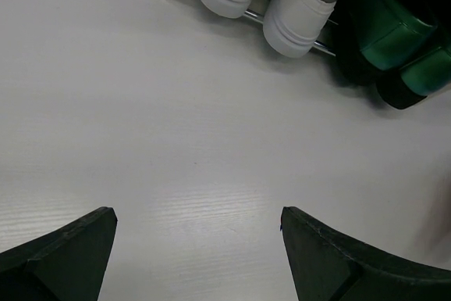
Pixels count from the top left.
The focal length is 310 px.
[INFO] the silver rod at column 250, row 14 left/right of gripper: Right
[INFO] the shoe at column 298, row 11 fingertip range: 12 inches
[INFO] forward gap from the gripper tips along the gripper's pointing direction to the silver rod at column 250, row 14: 13 inches
